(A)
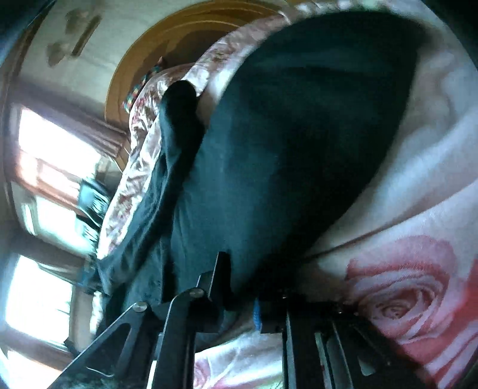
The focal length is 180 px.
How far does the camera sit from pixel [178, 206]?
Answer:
20.7 cm, roughly.
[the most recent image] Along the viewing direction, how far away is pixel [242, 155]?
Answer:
11.2 cm.
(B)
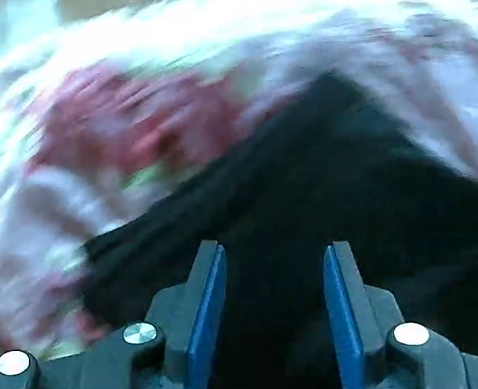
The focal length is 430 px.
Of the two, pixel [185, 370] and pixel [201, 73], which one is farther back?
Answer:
Pixel [201, 73] lies farther out.
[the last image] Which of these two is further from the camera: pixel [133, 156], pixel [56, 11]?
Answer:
Pixel [56, 11] sits farther back.
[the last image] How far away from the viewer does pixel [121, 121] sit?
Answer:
Approximately 24.0 cm.
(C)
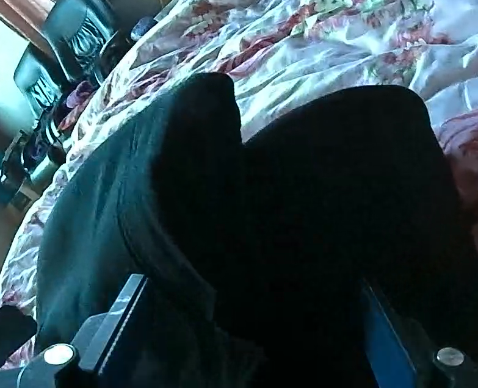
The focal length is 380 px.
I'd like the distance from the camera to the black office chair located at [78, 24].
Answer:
About 196.4 cm.
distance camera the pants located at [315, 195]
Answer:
12.7 cm, roughly.
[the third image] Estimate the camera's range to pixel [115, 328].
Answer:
8.6 cm, roughly.
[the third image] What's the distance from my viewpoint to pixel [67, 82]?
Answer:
224.6 cm, roughly.
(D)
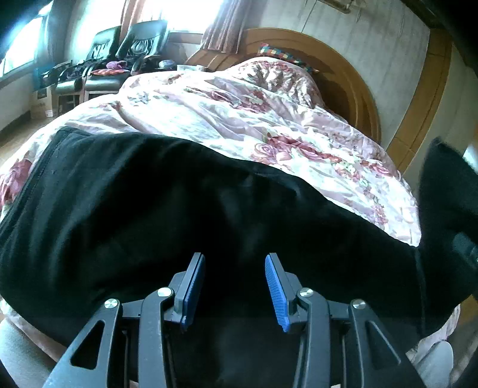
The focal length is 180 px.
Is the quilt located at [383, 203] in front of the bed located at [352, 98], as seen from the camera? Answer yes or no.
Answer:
yes
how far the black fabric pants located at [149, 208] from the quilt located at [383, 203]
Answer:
Roughly 48.9 cm in a straight line.
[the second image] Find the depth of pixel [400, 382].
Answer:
Roughly 7.3 cm.
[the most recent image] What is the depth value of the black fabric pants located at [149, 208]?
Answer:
Roughly 12.5 cm.
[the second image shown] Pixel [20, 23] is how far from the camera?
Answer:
Close to 111.8 cm.
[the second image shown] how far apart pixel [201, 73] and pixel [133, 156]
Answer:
My estimate is 6.8 cm.
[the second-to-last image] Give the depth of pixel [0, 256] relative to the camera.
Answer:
I'd say 298.5 cm.
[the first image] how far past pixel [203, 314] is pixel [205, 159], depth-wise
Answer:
Depth difference is 9.6 cm.
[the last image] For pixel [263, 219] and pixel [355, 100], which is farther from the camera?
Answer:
Pixel [355, 100] is farther.
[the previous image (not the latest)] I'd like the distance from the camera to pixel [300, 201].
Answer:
It's about 12.7 cm away.
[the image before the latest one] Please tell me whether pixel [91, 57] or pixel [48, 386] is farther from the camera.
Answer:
pixel [91, 57]
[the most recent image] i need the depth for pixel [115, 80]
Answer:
Close to 97.1 cm.
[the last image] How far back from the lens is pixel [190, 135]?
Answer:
Roughly 26.8 cm from the viewpoint.
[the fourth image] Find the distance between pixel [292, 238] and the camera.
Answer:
Maybe 14.6 cm.
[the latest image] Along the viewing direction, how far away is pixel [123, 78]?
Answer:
Its depth is about 98.3 cm.
